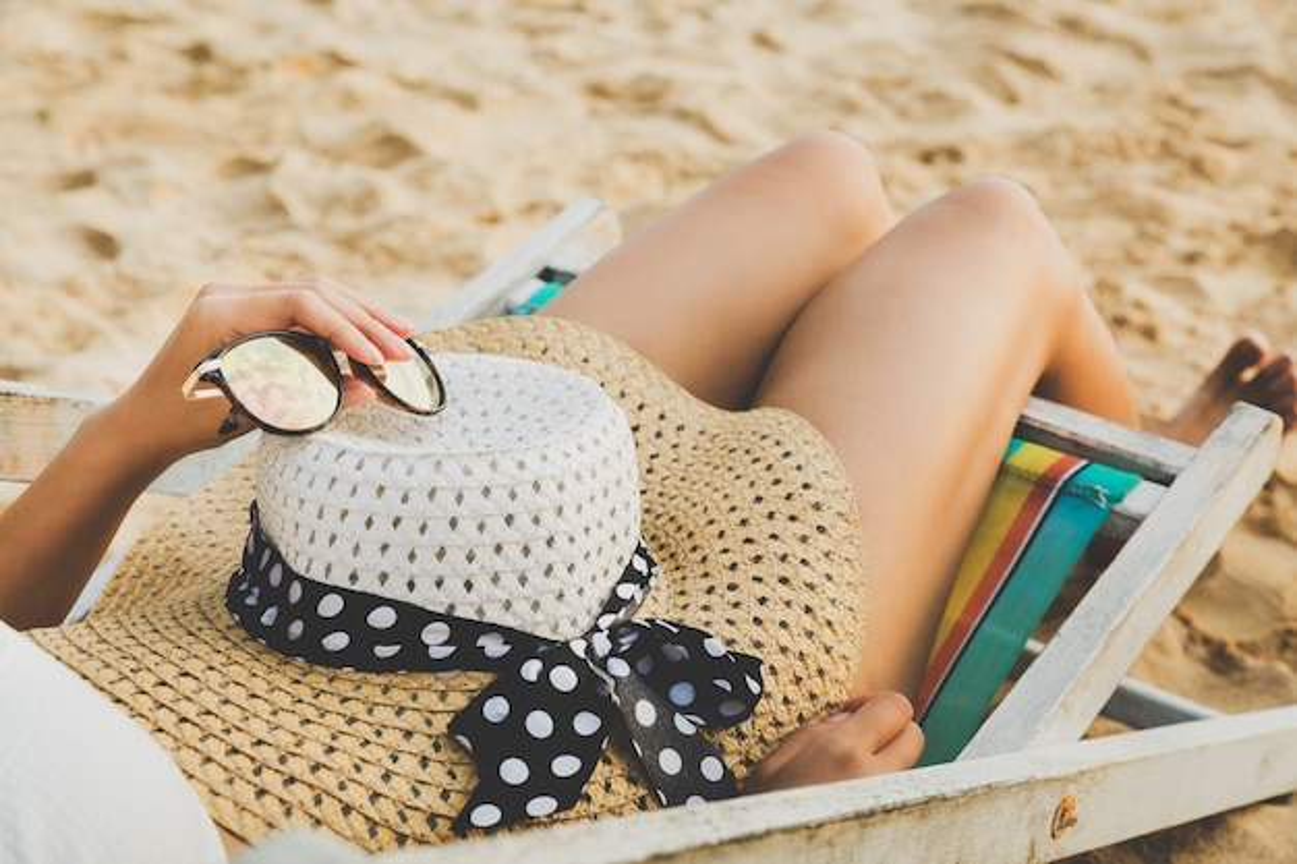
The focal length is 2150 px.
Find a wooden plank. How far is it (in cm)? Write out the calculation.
Location: (1136, 591)
Opposite edges: (974, 757), (1273, 417)
Span in pixels = sqrt((1273 - 974)^2 + (757 - 417)^2) = 453 px
Physical span ≈ 27.8 cm
Depth = focal length * physical span / span in pixels = 2150 * 27.8 / 453 = 131.9 cm
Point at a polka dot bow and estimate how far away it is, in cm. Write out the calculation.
Location: (529, 684)
Opposite edges: (226, 601), (740, 722)
Span in pixels = sqrt((740 - 226)^2 + (722 - 601)^2) = 528 px
Physical span ≈ 26.9 cm
Depth = focal length * physical span / span in pixels = 2150 * 26.9 / 528 = 109.5 cm
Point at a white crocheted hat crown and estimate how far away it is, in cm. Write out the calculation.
Location: (465, 500)
Opposite edges: (257, 500), (639, 496)
Span in pixels = sqrt((639 - 257)^2 + (500 - 496)^2) = 382 px
Physical span ≈ 19.5 cm
Depth = focal length * physical span / span in pixels = 2150 * 19.5 / 382 = 109.8 cm
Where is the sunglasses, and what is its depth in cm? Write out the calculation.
Location: (305, 382)
Opposite edges: (187, 380), (444, 388)
Span in pixels = sqrt((444 - 187)^2 + (388 - 380)^2) = 257 px
Physical span ≈ 13.2 cm
Depth = focal length * physical span / span in pixels = 2150 * 13.2 / 257 = 110.4 cm
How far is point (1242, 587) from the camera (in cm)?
176.0
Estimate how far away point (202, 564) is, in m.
1.260
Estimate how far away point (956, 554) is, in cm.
142.9
